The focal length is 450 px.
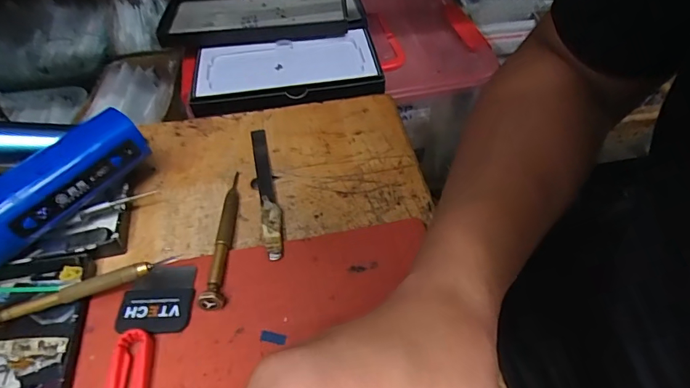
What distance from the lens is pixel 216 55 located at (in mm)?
441

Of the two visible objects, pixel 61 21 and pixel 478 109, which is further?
pixel 61 21

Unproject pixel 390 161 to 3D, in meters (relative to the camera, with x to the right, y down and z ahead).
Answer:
(0.033, -0.024, 0.330)

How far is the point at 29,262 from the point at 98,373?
8.8 centimetres

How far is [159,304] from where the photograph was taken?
0.824 ft

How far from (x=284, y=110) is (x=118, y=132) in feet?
0.44

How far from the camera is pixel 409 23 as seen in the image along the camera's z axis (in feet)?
1.69

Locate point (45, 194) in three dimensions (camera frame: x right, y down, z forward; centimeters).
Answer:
(-16.9, 0.0, 25.3)

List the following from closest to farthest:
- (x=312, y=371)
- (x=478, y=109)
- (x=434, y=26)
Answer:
(x=312, y=371) → (x=478, y=109) → (x=434, y=26)

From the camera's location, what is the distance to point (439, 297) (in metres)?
0.17

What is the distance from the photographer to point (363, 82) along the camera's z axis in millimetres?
404

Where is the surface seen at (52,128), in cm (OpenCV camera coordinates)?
(-19.4, -4.4, 29.8)

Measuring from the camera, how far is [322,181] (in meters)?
0.32

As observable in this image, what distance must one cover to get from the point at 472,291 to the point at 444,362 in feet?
0.13

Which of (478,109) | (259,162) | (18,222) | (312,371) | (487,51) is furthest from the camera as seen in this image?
(487,51)

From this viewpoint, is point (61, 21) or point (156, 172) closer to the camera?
point (156, 172)

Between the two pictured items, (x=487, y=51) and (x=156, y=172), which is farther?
(x=487, y=51)

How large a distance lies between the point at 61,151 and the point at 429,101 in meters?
0.32

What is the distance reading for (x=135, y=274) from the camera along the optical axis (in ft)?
0.80

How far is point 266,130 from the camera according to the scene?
1.171 ft

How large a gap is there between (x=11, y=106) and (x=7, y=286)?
1.171ft

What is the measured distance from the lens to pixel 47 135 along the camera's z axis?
11.55 inches

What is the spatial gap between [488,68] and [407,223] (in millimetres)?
230
